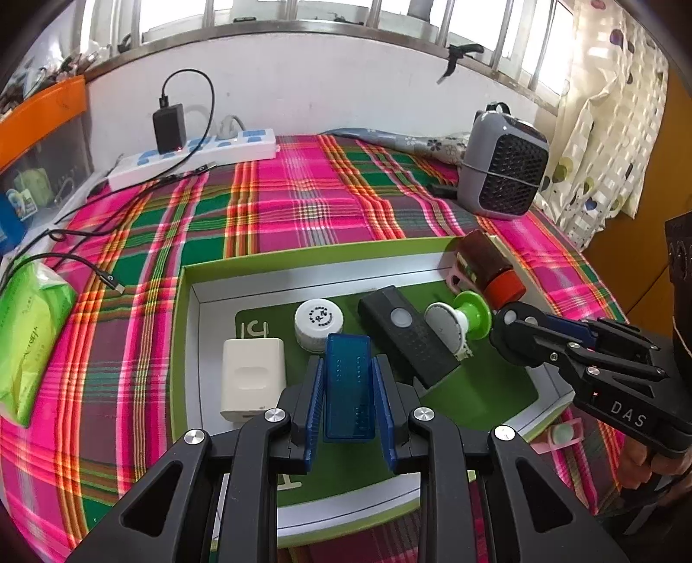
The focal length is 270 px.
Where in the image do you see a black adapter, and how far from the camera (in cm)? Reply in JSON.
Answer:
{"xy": [169, 128], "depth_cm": 24.3}

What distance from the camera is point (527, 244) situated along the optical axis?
27.2cm

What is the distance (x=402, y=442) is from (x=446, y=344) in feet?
0.293

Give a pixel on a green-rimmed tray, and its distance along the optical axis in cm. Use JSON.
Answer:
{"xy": [303, 266], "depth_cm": 16.4}

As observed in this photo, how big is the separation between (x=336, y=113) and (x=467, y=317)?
42.1cm

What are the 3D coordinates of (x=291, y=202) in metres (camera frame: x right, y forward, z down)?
(-0.051, 0.239, -0.087)

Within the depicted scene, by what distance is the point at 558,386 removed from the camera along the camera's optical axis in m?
0.147

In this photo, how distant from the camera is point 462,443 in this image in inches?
2.56

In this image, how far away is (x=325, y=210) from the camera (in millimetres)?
235

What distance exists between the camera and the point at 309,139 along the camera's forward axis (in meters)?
0.382

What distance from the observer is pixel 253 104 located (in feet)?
1.129

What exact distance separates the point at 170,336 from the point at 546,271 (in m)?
0.362

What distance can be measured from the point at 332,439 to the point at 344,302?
9.4 centimetres

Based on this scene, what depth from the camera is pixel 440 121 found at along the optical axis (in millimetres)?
427

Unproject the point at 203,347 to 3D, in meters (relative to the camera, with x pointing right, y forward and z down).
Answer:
(-0.084, 0.141, 0.031)

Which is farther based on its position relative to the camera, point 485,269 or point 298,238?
point 298,238

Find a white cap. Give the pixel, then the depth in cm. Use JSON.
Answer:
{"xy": [319, 318], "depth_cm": 14.3}

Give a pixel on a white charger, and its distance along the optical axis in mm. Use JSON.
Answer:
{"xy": [253, 377], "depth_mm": 115}

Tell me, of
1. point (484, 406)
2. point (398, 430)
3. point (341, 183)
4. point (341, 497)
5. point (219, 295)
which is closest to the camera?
point (398, 430)

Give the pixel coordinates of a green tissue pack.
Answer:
(26,329)

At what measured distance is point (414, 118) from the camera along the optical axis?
419 millimetres

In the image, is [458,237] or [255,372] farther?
[458,237]

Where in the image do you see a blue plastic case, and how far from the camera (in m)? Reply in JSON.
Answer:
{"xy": [348, 386], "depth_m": 0.111}
